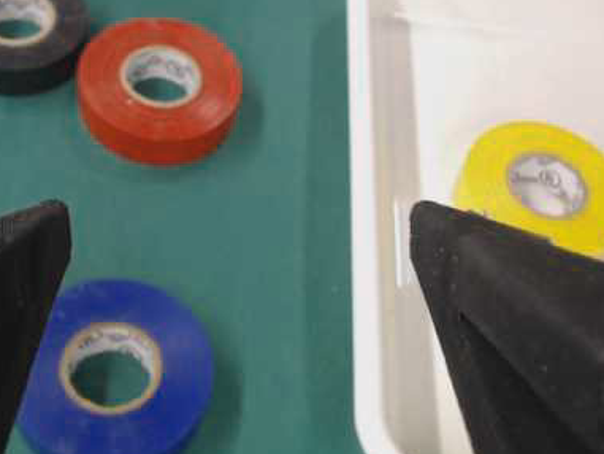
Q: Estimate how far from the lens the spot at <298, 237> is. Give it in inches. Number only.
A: 17.3
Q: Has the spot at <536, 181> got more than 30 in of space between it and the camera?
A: No
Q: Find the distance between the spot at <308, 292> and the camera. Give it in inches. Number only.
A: 16.7
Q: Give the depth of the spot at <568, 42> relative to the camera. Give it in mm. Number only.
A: 531
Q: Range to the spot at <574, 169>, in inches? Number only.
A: 18.1
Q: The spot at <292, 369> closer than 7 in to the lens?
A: No
